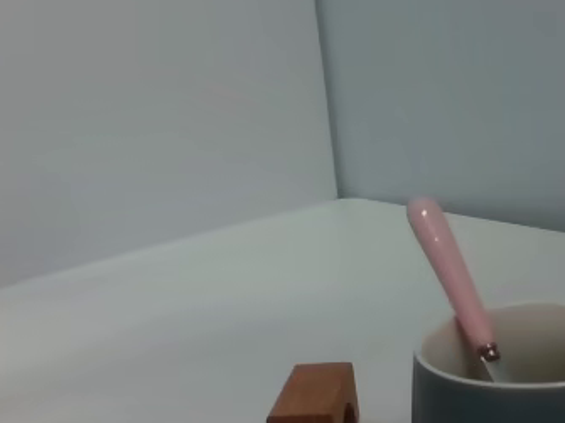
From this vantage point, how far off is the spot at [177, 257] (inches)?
Maybe 35.6 in.
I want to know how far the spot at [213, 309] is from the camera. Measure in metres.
About 0.732 m from the camera.
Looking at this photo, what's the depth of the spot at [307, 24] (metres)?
1.004 m from the camera.
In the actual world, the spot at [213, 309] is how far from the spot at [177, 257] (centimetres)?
18.0 cm
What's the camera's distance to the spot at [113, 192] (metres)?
The depth is 0.923 m.
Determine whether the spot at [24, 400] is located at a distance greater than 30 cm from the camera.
Yes.
